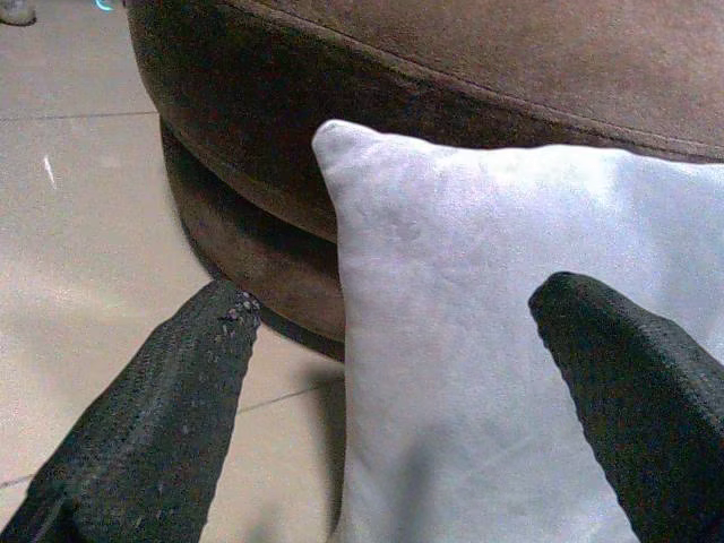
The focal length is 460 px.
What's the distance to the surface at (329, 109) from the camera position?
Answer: 284 millimeters
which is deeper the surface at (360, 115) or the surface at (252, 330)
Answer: the surface at (360, 115)
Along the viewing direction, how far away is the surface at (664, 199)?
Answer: 199 millimeters
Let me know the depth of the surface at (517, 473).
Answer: 224 millimeters
